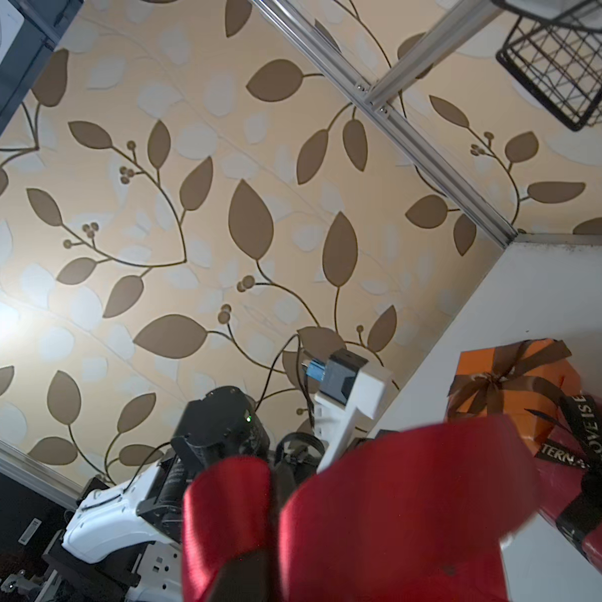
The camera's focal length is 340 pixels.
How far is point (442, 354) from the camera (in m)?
0.716
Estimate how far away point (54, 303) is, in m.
0.737
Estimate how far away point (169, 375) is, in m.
0.794
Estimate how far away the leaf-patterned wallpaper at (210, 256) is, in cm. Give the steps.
Real span ≈ 103.3 cm
Edges: (71, 478), (323, 78)
Apparent span = sqrt((323 - 71)^2 + (478 - 78)^2) = 473 px
Distance = focal length * real span / apparent span = 340 * 103.3 / 473 = 74.3 cm
